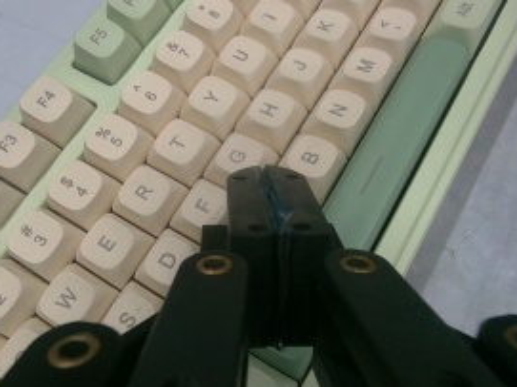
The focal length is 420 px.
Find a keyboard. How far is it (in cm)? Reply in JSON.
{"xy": [193, 90], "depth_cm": 13.4}
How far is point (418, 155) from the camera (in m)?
0.124
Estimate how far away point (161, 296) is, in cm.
11.5
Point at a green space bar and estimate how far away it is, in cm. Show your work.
Position in the image: (359, 204)
Opposite edges: (371, 126), (421, 154)
Size in pixels = √((421 - 371)² + (154 - 126)²) = 57 px
Physical size ≈ 1.7 cm
Depth = focal length × physical size / size in pixels = 420 × 1.7 / 57 = 12.5 cm
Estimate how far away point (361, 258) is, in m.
0.080
